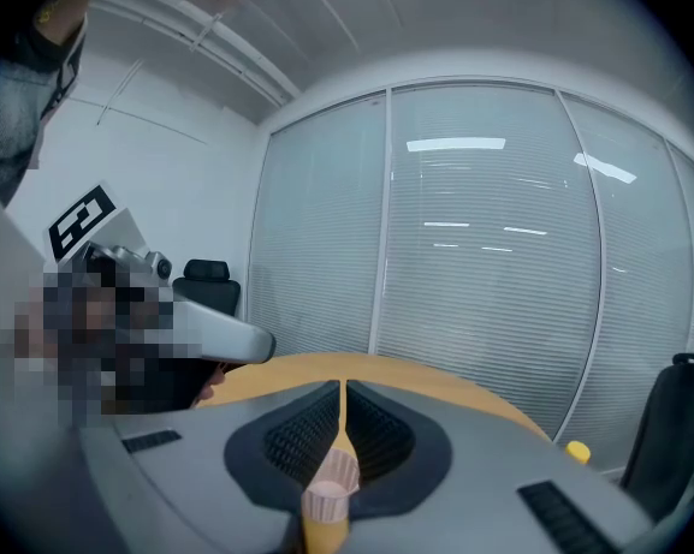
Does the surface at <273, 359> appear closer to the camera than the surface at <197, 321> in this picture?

Nope

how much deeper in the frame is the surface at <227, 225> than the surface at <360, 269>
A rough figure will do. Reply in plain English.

Behind the surface at <360, 269>, at a greater camera distance, sits the surface at <227, 225>, by 44 centimetres.

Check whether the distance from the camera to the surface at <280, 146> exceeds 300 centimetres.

Nope

